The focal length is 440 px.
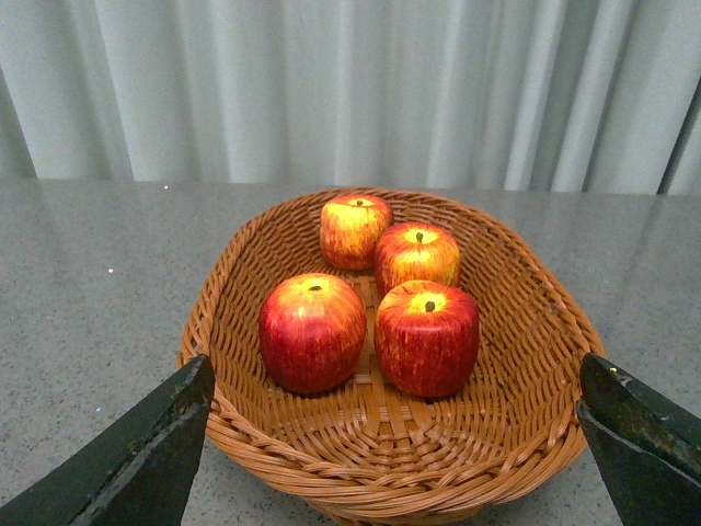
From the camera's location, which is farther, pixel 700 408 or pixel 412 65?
pixel 412 65

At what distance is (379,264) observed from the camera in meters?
0.34

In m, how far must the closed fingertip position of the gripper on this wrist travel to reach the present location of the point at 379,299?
0.28

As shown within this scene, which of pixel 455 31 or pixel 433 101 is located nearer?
pixel 455 31

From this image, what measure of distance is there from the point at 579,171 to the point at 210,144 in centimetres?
57.0

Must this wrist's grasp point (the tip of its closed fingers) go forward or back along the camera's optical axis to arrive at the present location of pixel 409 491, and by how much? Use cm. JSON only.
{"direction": "forward", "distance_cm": 6.2}

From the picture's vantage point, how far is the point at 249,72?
60.7 cm

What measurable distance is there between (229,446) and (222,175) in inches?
23.09

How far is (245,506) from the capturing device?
0.23 meters

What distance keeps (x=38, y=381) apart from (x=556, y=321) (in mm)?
350

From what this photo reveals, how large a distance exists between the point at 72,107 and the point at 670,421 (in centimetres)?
79.8

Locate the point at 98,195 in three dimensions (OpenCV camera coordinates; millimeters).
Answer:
(-360, -105, 619)

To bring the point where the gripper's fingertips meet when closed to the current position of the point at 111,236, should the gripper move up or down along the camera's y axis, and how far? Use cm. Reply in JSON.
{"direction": "up", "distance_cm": 6.0}

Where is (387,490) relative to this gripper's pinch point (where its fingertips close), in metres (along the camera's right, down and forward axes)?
(0.005, 0.062, 0.062)

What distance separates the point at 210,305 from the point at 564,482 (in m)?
0.23

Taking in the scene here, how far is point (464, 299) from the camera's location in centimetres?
26.9

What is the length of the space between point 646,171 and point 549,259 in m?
0.31

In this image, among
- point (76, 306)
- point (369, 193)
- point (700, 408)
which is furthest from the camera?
point (369, 193)

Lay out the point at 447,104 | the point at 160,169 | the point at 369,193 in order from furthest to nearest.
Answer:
1. the point at 160,169
2. the point at 447,104
3. the point at 369,193

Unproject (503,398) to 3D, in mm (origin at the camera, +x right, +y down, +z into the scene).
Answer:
(97, 81, 274)

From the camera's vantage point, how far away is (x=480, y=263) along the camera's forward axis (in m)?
0.38

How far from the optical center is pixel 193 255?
0.47 m

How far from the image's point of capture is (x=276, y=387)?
278 mm

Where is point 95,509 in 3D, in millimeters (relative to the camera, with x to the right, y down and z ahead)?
(-35, 33, 60)

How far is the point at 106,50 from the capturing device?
1.889ft

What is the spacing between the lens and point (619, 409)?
83 millimetres

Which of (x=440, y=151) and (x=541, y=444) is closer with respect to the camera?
(x=541, y=444)
